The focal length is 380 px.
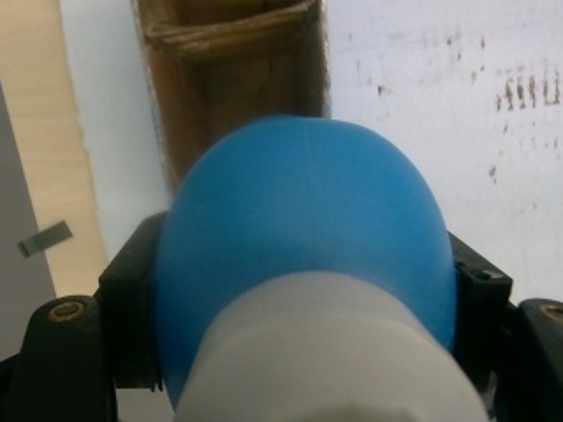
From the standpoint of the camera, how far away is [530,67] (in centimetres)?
38.4

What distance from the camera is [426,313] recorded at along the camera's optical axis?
2.89 inches

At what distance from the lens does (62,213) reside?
39.7 centimetres

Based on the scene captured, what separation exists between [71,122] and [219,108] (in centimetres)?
15.6

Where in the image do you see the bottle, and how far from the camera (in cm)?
(307,229), 6.9 cm

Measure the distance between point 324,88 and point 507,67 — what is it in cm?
26.3

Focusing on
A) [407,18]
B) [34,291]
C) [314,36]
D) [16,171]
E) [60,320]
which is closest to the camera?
[60,320]

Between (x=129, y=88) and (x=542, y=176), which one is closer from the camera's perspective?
(x=129, y=88)

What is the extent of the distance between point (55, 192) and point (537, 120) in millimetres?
500

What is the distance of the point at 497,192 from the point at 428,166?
78 millimetres

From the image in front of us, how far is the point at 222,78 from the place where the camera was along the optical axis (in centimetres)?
36.3

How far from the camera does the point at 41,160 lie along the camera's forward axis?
15.07 inches

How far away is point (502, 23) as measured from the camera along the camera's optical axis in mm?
373

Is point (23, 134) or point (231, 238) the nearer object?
point (231, 238)

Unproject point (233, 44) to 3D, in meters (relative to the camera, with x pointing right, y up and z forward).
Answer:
(-0.036, 0.121, 0.275)

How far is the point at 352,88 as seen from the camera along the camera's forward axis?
0.377 m

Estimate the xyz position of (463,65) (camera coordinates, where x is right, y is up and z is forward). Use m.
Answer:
(0.173, 0.139, 0.380)

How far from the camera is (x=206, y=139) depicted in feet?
1.128
